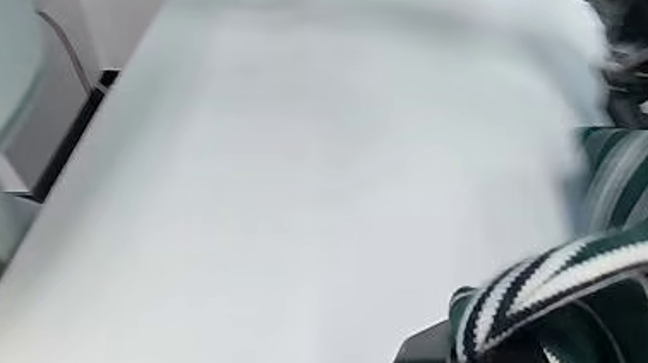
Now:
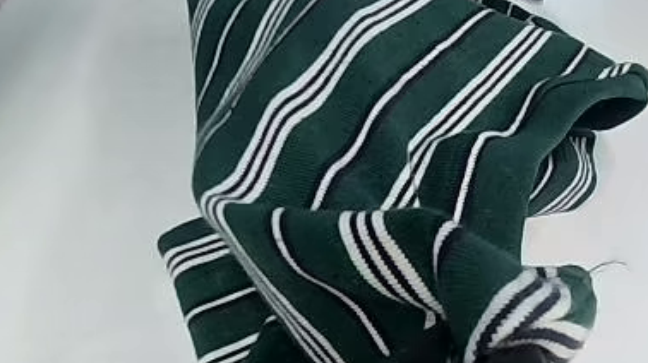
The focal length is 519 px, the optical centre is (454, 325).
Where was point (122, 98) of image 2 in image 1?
[233, 162]
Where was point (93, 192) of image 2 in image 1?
[208, 257]
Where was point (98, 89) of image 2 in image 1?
[211, 153]
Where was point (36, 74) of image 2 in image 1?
[154, 136]
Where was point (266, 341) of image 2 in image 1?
out of view
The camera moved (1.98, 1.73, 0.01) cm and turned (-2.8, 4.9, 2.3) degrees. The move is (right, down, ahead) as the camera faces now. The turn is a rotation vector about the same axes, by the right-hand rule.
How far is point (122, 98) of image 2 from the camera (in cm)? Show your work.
Match in image 1: (233, 162)
Lens distortion: small
With the camera's turn undone = (233, 162) rotated by (2.8, -4.9, -2.3) degrees = (167, 137)
Shift in x = 167 - 122 = 45 px
Pixels from centre = 167 - 454 = -287 px
Depth = (focal length * move right - pixels from centre * move ahead) / shift = (519 * 1.98 - (-287) * 0.01) / 45 = (1027.62 - (-2.87)) / 45 = 1030.49 / 45 = 22.9 cm
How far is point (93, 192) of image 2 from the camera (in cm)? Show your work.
Match in image 1: (208, 257)
Lens distortion: small
With the camera's turn undone = (208, 257) rotated by (2.8, -4.9, -2.3) degrees = (146, 239)
Shift in x = 146 - 93 = 53 px
Pixels from centre = 146 - 454 = -308 px
Depth = (focal length * move right - pixels from centre * move ahead) / shift = (519 * 1.98 - (-308) * 0.01) / 53 = (1027.62 - (-3.08)) / 53 = 1030.7 / 53 = 19.4 cm
